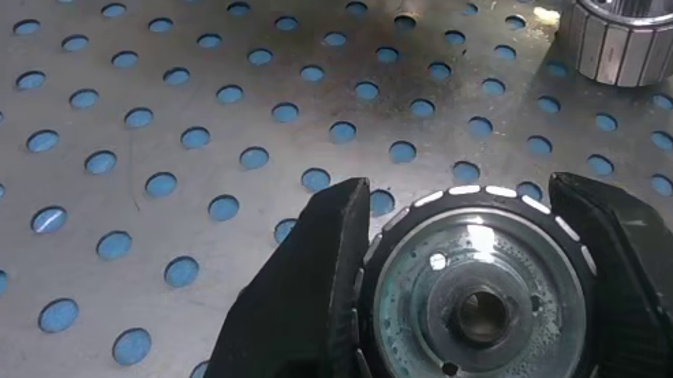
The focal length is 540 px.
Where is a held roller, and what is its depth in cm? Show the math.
Position in the image: (473, 313)
Endpoints: (358, 317), (591, 317)
Apparent span = 591 - 358 = 233 px
True span ≈ 3.5 cm
Depth = focal length · true span / apparent span = 540 · 3.5 / 233 = 8.1 cm
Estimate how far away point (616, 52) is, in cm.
14.1
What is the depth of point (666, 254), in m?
0.07
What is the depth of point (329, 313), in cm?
6.7
